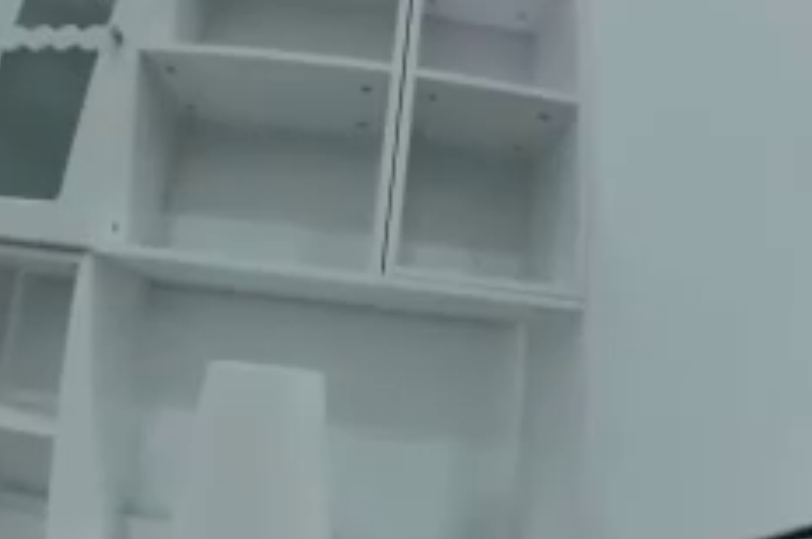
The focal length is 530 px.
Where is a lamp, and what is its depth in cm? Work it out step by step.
Pixel: (257, 453)
Edges: (190, 465), (327, 465)
Size in pixels = 327 - 190 = 137 px
Physical size ≈ 12.2 cm
Depth = focal length × physical size / size in pixels = 530 × 12.2 / 137 = 47.2 cm
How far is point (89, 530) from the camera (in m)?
0.708
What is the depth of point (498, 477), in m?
0.907
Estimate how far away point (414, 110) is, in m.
0.835
